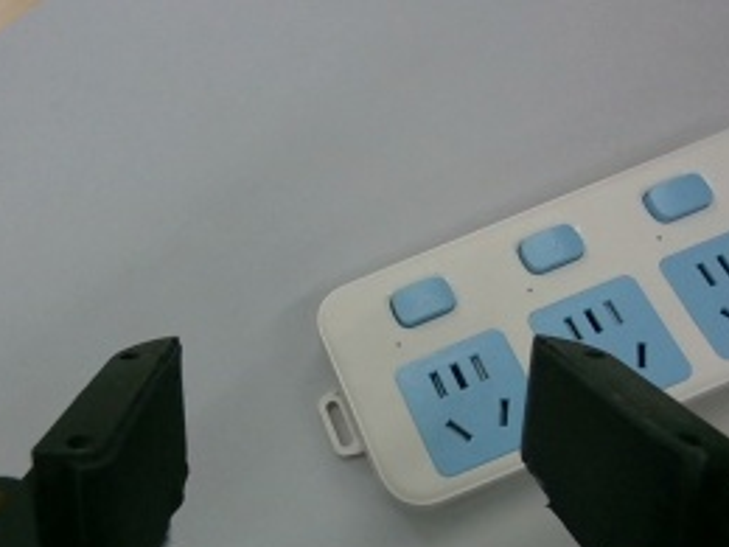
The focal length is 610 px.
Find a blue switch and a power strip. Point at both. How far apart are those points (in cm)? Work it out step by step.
Blue switch: at (677, 197), depth ≈ 18.3 cm
Power strip: at (716, 259), depth ≈ 17.7 cm
Gap across the image ≈ 2.1 cm
Depth gap = 18.3 - 17.7 = 0.6 cm
Straight-line distance = √(gap across the image² + depth gap²) = √(2.1² + 0.6²) = 2.2 cm
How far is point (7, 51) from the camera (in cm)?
28.5
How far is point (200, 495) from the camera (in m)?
0.204
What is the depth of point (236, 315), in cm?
22.4
